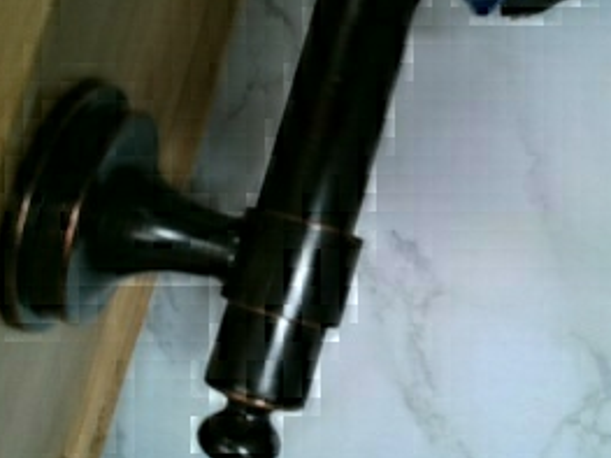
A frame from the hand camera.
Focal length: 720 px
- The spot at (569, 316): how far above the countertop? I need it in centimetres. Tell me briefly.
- It's 0.0 centimetres up.
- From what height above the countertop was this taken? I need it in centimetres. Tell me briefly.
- The camera is at 23.8 centimetres.
